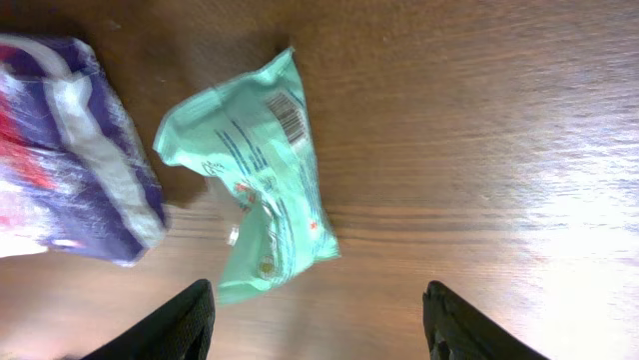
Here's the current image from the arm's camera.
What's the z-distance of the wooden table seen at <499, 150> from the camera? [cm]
about 15.1 cm
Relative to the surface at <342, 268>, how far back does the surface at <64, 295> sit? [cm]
about 17.2 cm
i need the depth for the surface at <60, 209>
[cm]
about 17.6 cm
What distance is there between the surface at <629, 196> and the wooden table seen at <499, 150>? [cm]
about 6.1 cm
